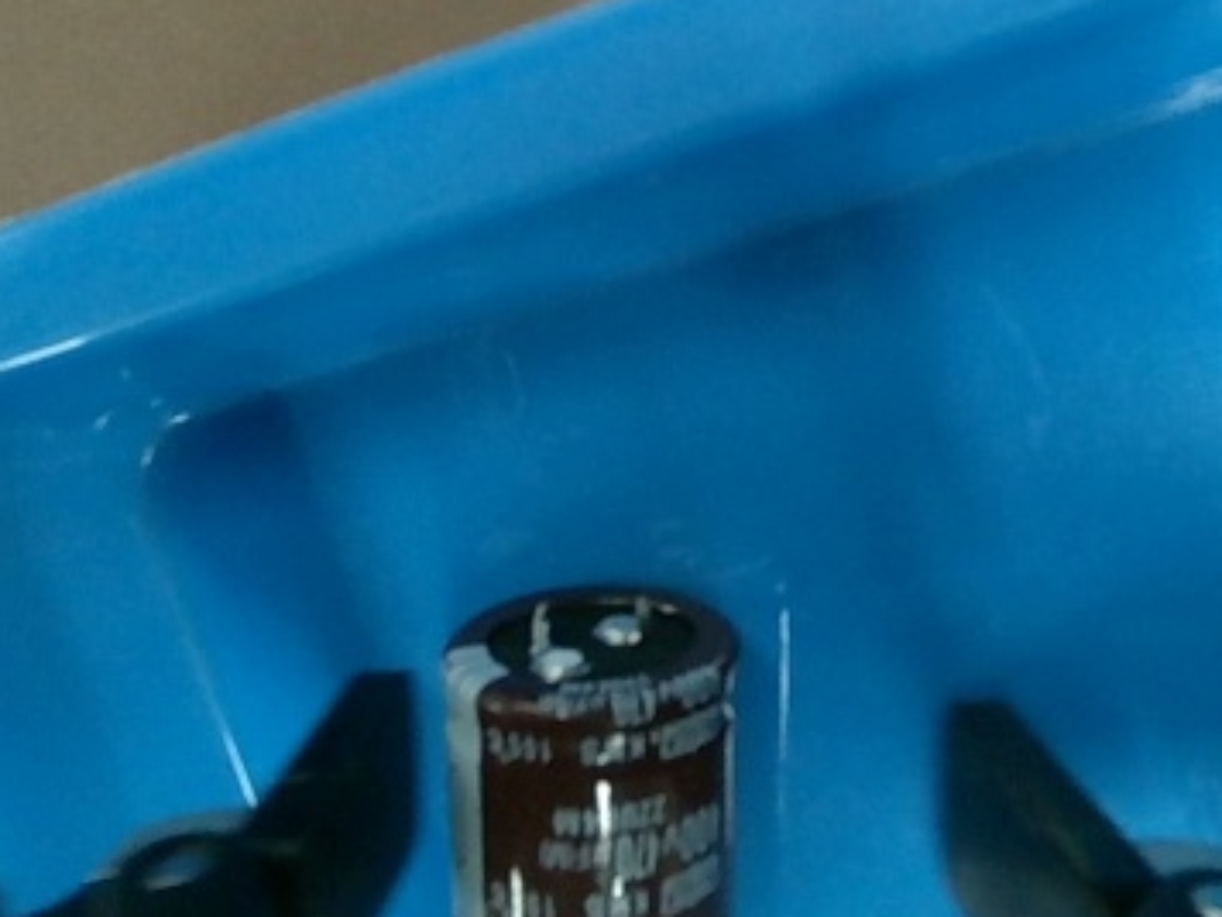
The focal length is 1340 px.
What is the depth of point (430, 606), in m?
0.156
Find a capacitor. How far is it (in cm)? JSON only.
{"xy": [592, 695], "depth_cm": 12.4}
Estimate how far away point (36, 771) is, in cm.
15.0
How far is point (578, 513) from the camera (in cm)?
14.9
